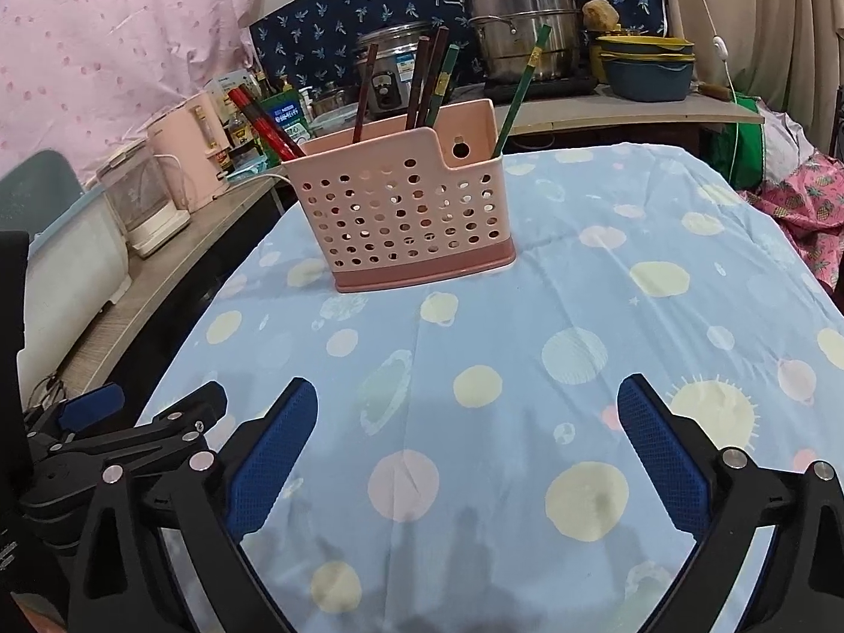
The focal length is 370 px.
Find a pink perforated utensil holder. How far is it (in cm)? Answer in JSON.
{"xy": [403, 205], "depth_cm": 30.3}
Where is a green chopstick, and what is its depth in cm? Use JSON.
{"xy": [540, 44], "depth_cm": 24.1}
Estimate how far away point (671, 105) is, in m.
0.653
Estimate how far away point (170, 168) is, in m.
0.580
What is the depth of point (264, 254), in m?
0.460
